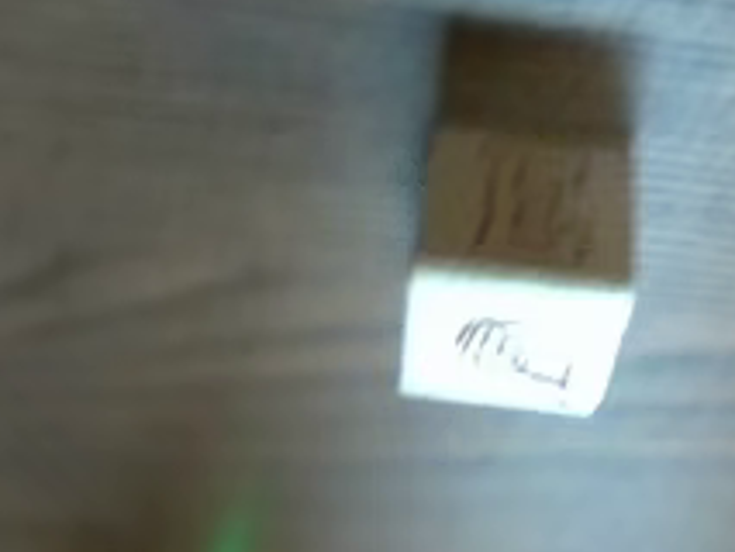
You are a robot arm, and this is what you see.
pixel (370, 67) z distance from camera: 162 millimetres
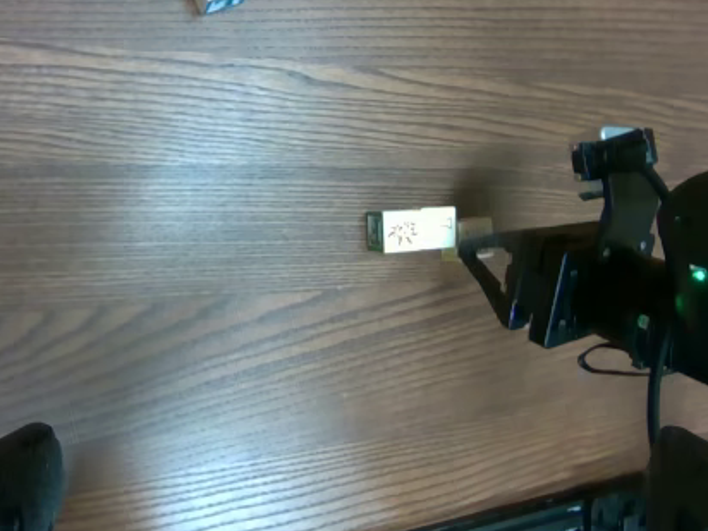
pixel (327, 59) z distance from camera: 396 millimetres
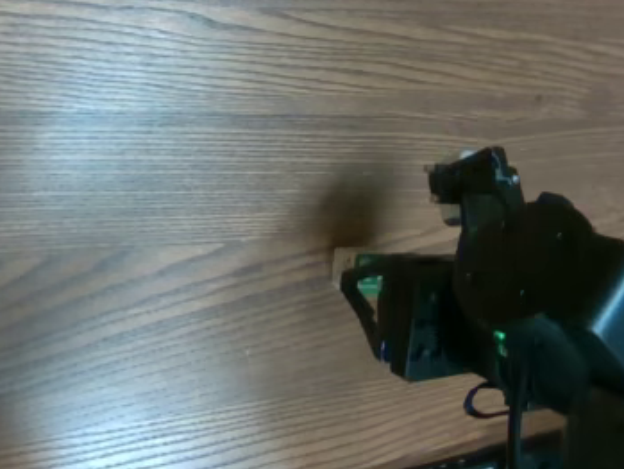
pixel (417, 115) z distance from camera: 472 millimetres
